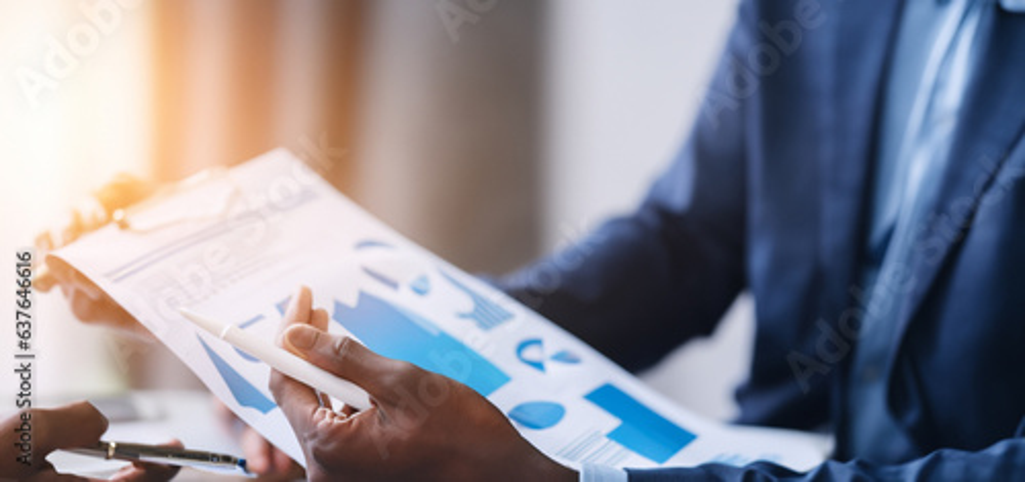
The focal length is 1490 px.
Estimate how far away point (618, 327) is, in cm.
68.8
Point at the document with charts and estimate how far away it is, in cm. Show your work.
Pixel: (382, 310)
Opposite edges: (99, 230), (812, 464)
Size in the image = √((812 − 99)² + (464 − 230)²) = 750 px
True size ≈ 27.0 cm
Distance from the camera = focal length × true size / size in the image = 1490 × 27.0 / 750 = 53.6 cm
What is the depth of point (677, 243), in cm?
71.9
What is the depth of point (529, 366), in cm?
53.9
